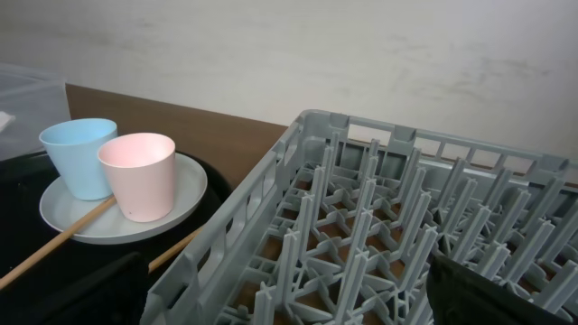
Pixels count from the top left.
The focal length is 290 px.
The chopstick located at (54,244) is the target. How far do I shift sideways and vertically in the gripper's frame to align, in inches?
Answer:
8.8 inches to the left and 4.6 inches down
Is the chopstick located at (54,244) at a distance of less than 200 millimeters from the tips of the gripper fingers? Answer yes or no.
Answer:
no
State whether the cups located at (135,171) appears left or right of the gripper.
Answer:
left
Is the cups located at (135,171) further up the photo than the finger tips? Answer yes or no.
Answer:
yes
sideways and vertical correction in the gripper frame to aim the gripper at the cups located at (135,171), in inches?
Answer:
5.8 inches to the left and 2.2 inches down
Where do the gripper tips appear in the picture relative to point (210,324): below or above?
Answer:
above
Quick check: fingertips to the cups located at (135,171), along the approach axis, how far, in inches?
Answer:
7.2 inches
